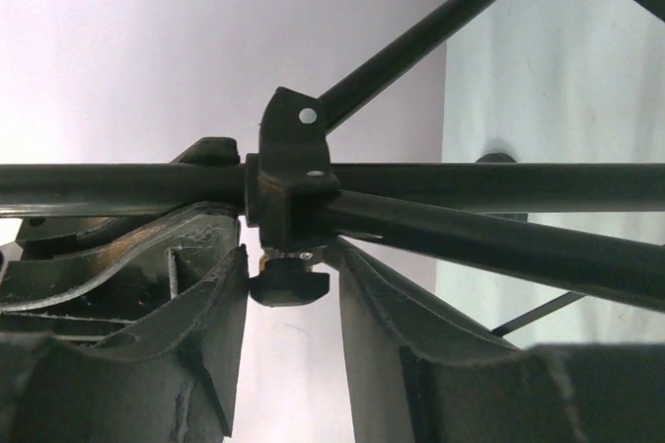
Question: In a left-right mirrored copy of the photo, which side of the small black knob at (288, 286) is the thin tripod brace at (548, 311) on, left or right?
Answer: Left

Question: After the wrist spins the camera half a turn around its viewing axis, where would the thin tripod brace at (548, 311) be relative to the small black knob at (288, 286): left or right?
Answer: Left

